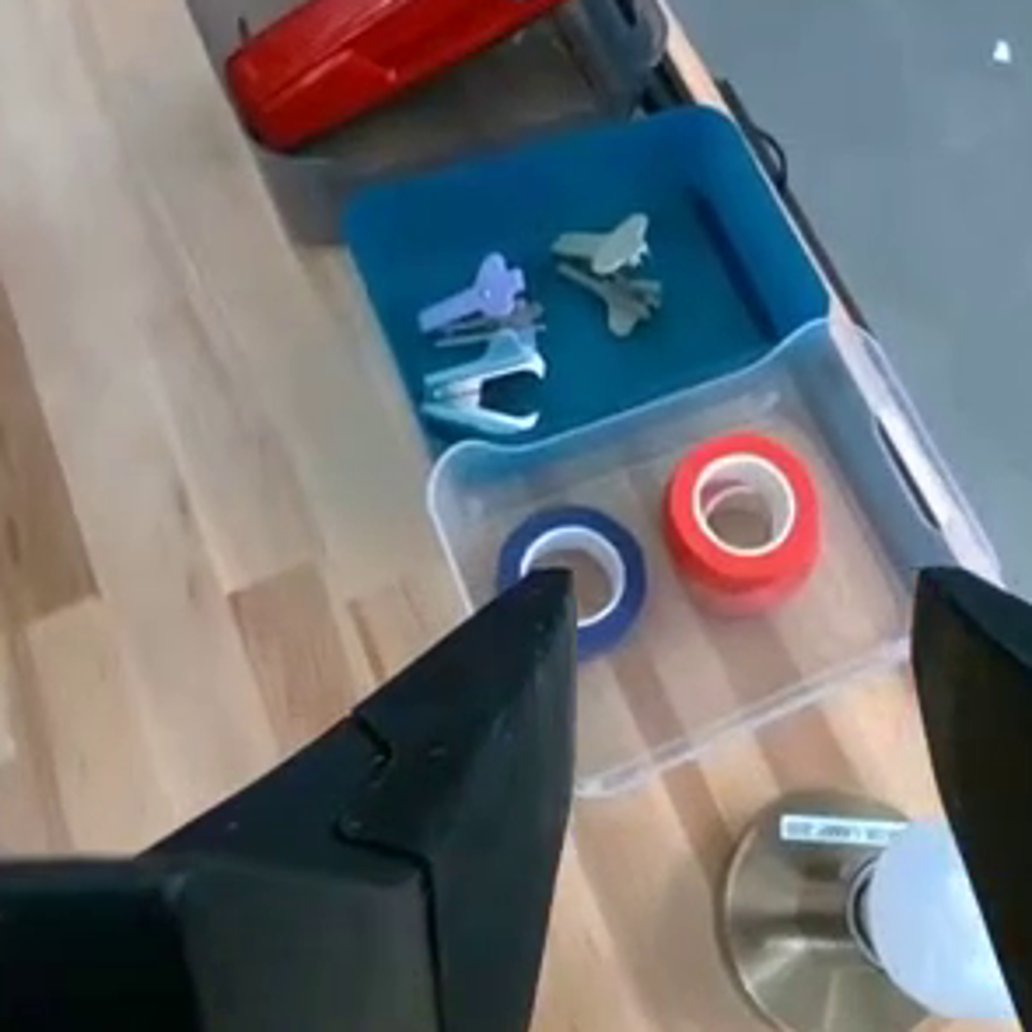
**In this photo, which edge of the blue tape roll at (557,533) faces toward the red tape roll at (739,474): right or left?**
right

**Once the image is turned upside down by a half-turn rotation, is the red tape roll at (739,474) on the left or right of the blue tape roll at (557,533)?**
left

